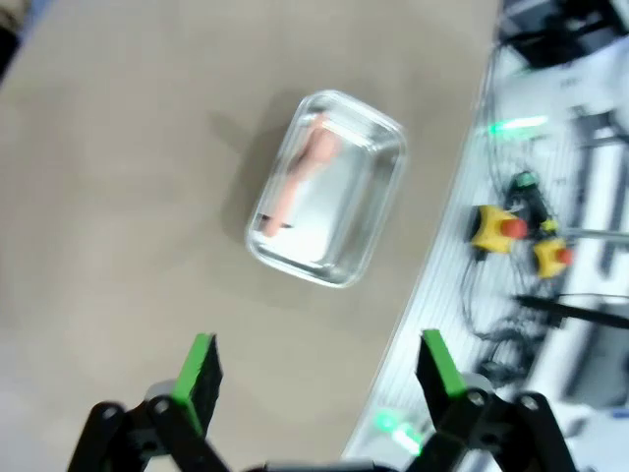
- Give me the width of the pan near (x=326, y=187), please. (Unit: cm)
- 13 centimetres
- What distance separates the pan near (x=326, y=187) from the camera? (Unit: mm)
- 413 millimetres
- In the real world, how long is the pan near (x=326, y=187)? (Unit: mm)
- 193 millimetres
